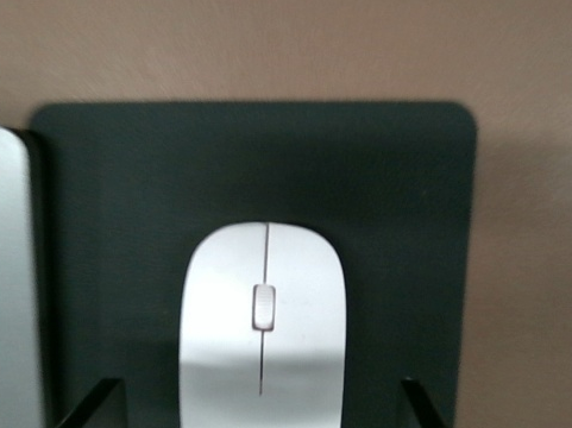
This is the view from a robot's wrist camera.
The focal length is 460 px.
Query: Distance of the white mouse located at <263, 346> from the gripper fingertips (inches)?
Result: 0.8
